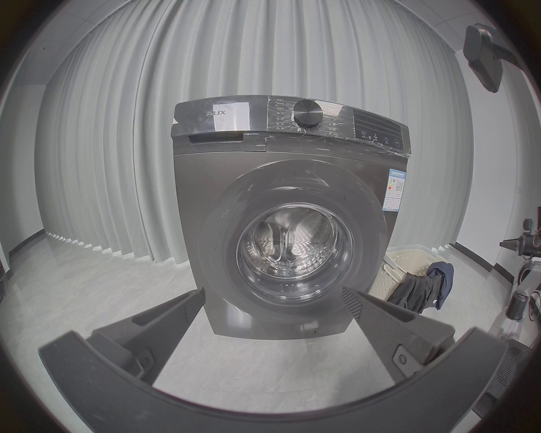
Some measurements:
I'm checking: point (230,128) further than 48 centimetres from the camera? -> Nope.
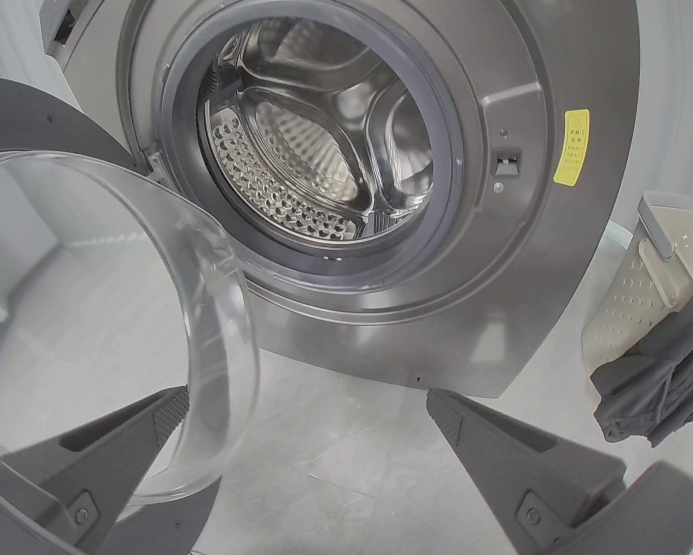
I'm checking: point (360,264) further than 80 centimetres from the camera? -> Nope.
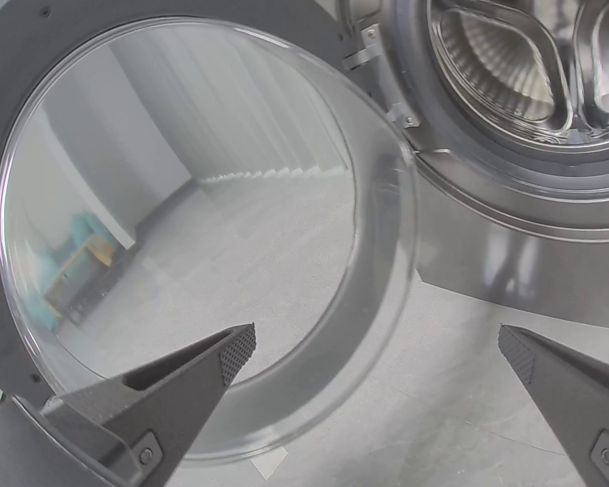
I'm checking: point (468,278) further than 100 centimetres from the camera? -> Nope.
